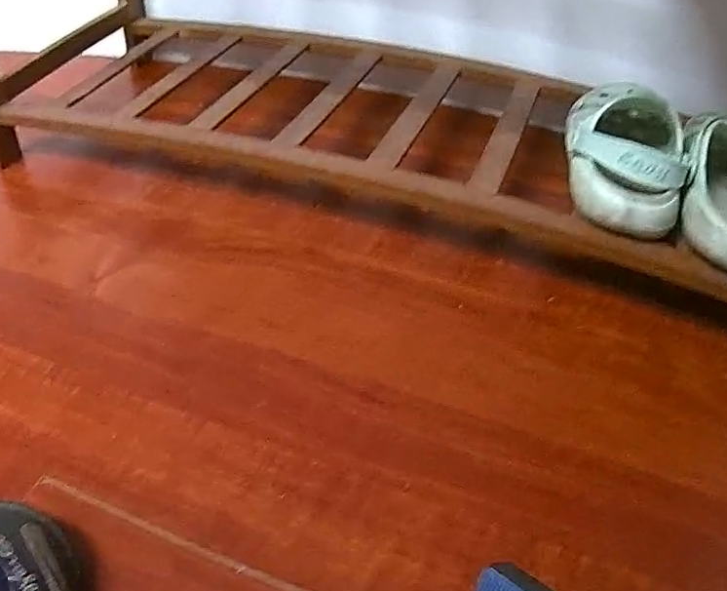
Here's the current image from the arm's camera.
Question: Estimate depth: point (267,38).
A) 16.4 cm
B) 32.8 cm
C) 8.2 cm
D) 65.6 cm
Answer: D

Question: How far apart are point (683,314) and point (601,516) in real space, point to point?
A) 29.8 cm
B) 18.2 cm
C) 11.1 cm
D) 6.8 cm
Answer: B

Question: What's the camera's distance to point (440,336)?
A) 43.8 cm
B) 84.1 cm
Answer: A

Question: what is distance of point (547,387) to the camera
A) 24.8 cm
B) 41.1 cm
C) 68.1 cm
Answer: B

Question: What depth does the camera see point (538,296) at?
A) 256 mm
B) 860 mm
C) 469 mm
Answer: C

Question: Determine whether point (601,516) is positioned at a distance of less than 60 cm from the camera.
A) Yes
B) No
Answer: A

